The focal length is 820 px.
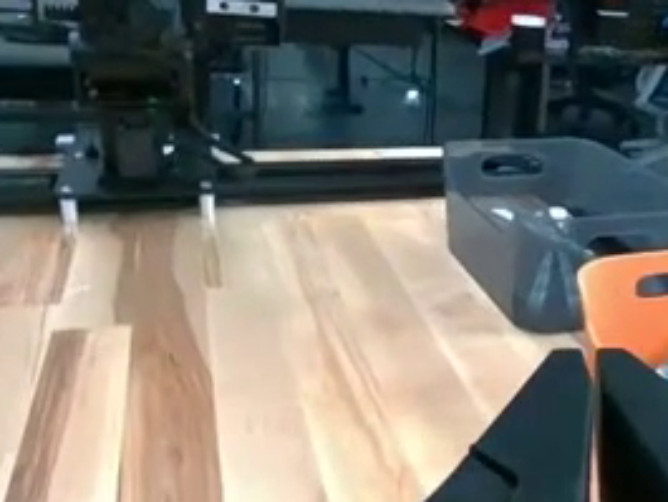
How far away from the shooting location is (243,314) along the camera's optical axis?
1.824 feet

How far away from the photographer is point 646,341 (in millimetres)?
441

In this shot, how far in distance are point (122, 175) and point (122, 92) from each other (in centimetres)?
7.1

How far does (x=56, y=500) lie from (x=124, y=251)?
11.72 inches

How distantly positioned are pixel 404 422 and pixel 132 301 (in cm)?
22.5

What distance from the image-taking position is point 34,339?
528 millimetres

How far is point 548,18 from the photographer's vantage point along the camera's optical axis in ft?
7.844

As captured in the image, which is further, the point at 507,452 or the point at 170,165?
the point at 170,165

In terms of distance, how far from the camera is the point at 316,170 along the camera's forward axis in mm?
812

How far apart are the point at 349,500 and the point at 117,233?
0.385m

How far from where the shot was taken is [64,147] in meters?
0.833

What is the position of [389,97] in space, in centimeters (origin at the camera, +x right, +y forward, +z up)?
(26.8, 384.7, 71.7)

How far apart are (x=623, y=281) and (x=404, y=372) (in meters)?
0.138

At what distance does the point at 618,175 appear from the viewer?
0.623 m

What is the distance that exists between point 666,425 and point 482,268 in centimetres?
50.8

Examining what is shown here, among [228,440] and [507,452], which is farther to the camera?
[228,440]

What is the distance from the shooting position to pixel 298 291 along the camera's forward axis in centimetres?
58.9

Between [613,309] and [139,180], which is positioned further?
[139,180]

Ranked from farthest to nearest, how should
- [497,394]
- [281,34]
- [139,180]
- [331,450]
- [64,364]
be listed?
[139,180] → [281,34] → [64,364] → [497,394] → [331,450]

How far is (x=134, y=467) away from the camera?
40.6 centimetres

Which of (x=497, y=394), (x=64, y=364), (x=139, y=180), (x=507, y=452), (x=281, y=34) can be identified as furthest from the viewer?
(x=139, y=180)

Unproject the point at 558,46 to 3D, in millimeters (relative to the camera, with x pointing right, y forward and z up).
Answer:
(673, 2386, 618)

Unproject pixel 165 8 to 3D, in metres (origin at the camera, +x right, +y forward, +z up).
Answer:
(-0.094, 0.502, 0.140)
